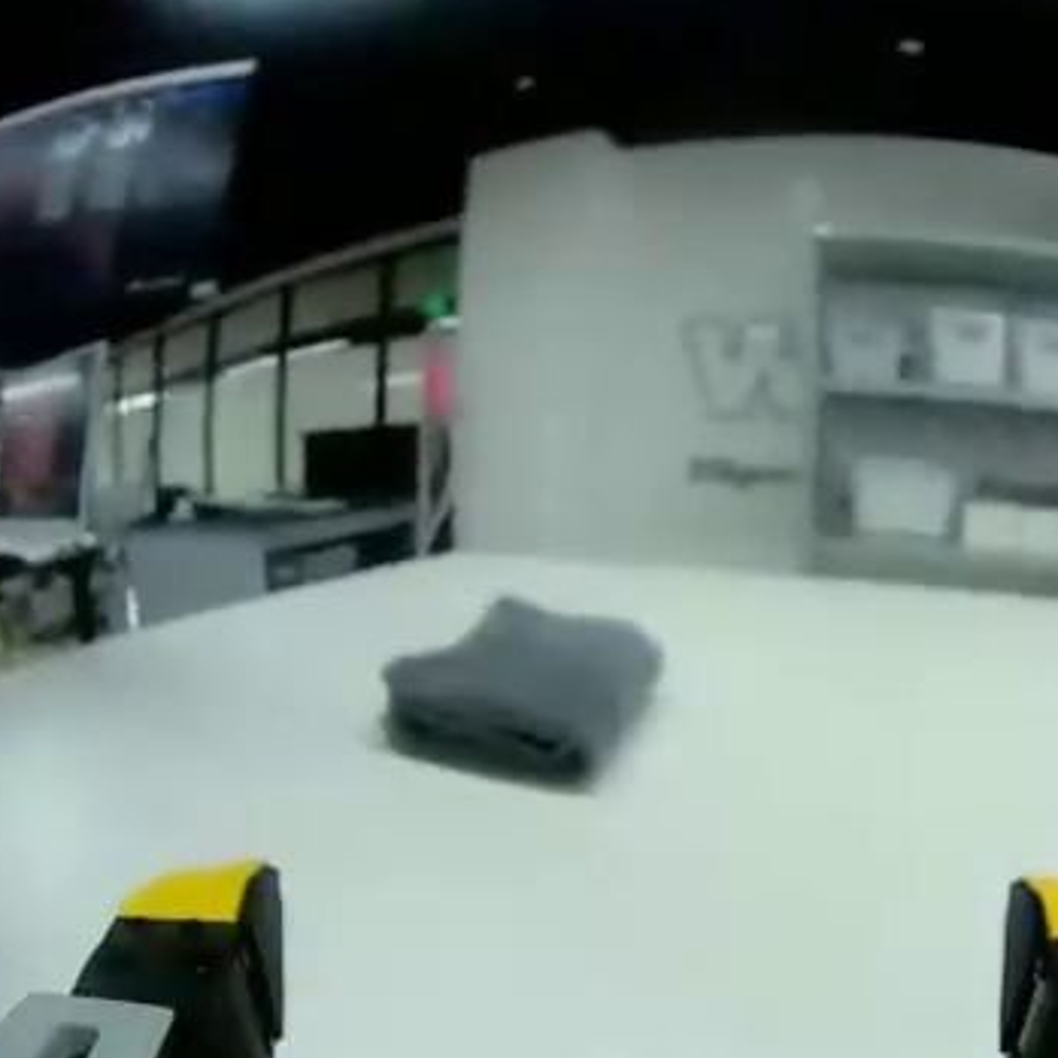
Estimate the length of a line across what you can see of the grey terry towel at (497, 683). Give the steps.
Actual size ≈ 17.4 cm
Opposite edges: (391, 661), (637, 713)
Size in pixels = √((637 − 391)² + (713 − 661)²) = 251 px
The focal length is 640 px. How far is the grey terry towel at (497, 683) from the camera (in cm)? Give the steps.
Depth = focal length × actual size ÷ size in pixels = 640 × 17.4 ÷ 251 = 44.4 cm
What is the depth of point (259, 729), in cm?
43.2
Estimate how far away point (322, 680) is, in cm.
54.6
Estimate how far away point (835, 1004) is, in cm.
20.2
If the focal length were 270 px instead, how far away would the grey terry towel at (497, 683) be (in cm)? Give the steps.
Depth = focal length × actual size ÷ size in pixels = 270 × 17.4 ÷ 251 = 18.7 cm
